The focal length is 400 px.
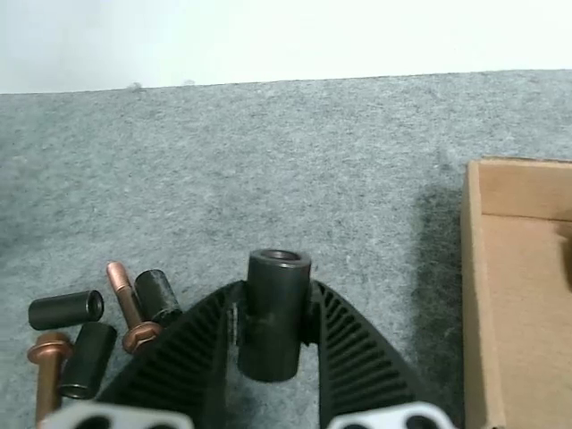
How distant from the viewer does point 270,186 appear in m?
0.298

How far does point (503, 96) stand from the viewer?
13.81 inches

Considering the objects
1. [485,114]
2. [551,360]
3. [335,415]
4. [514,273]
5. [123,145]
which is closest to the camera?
[335,415]

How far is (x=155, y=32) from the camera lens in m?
0.408

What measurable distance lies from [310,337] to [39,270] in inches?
8.67

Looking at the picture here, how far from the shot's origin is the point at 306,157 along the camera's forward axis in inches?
12.56

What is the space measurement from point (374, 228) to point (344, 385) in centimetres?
17.6

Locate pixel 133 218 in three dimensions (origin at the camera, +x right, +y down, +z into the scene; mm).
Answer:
(-116, 2, 288)

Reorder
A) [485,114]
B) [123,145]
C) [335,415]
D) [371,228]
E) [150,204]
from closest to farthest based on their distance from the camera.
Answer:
1. [335,415]
2. [371,228]
3. [150,204]
4. [485,114]
5. [123,145]

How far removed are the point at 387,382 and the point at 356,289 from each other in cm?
13.9

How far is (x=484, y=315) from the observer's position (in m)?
0.154

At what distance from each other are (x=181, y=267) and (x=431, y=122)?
229 millimetres

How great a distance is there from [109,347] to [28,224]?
0.147 metres

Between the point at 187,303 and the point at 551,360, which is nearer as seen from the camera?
the point at 551,360

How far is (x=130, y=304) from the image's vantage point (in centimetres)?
22.3

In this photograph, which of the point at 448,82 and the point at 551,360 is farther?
the point at 448,82

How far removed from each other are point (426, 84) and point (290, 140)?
0.486 ft

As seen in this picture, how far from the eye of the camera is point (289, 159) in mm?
319

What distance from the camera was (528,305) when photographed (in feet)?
0.666

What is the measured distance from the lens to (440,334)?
0.198 meters

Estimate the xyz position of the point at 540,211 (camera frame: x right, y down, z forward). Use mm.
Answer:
(145, -2, 241)

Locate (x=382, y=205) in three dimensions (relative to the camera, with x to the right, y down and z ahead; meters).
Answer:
(0.057, -0.007, 0.270)

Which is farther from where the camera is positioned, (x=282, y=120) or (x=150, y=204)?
(x=282, y=120)
